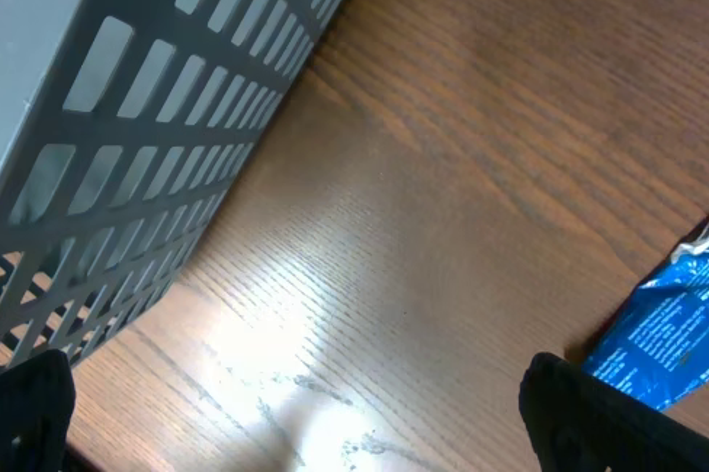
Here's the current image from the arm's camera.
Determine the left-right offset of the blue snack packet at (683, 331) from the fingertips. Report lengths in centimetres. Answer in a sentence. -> To line the gripper up with the blue snack packet at (683, 331), it needs to move 22.9 cm right.
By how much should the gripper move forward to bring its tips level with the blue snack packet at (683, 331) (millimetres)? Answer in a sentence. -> Along the gripper's pointing direction, the blue snack packet at (683, 331) lies ahead of the fingertips by 145 mm.
